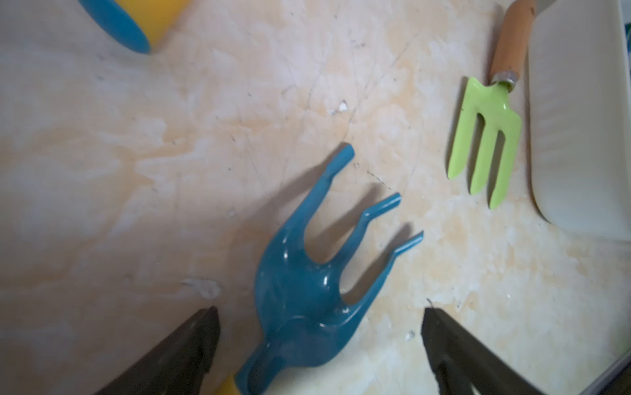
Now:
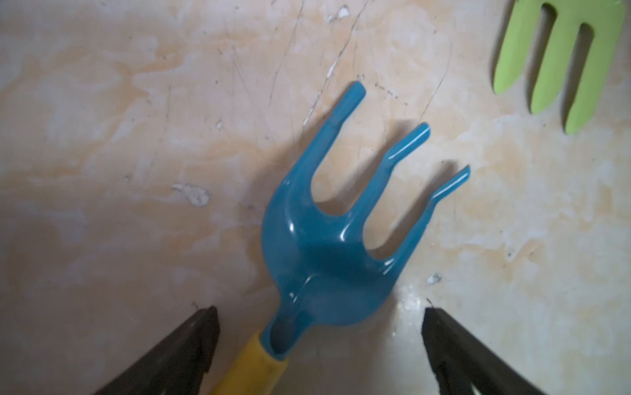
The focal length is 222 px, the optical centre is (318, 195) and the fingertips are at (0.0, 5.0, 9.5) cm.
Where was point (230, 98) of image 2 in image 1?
[243, 186]
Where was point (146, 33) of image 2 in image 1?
[152, 115]
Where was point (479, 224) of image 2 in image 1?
[439, 285]
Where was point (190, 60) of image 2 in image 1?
[202, 145]
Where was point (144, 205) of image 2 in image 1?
[147, 305]
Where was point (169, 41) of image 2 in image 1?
[178, 125]
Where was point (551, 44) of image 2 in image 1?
[482, 143]
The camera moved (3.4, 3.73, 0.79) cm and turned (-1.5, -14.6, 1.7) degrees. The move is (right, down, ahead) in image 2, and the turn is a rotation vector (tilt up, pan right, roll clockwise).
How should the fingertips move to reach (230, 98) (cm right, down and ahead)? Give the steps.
Same point in image 1: (243, 186)
Lens distortion: small
Corrected for the turn = (243, 186) rotated by (1.5, 14.6, -1.7) degrees = (302, 182)
Shift in y = 182 - 98 = 84 px
Pixels from centre = 182 - 195 = -13 px
Depth = (focal length * move down - pixels from centre * move ahead) / shift = (222 * 3.73 - (-13) * 0.79) / 84 = (828.06 - (-10.27)) / 84 = 838.33 / 84 = 10.0 cm
Right of the camera ≈ -4.0 cm
Down from the camera ≈ -4.1 cm
From the fingertips = (right, down, depth) - fingertips = (-4.0, -4.1, 10.0) - (0.0, 5.0, 9.5) = (-4.0, -9.1, 0.5) cm
Between the fingers? no
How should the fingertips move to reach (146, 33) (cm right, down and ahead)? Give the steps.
Same point in image 1: (152, 115)
Lens distortion: small
Corrected for the turn = (152, 115) rotated by (1.5, 14.6, -1.7) degrees = (225, 123)
Shift in y = 123 - 33 = 90 px
Pixels from centre = 123 - 195 = -72 px
Depth = (focal length * move down - pixels from centre * move ahead) / shift = (222 * 3.73 - (-72) * 0.79) / 90 = (828.06 - (-56.88)) / 90 = 884.94 / 90 = 9.8 cm
Right of the camera ≈ -7.7 cm
Down from the camera ≈ -6.7 cm
From the fingertips = (right, down, depth) - fingertips = (-7.7, -6.7, 9.8) - (0.0, 5.0, 9.5) = (-7.7, -11.7, 0.3) cm
Between the fingers? no
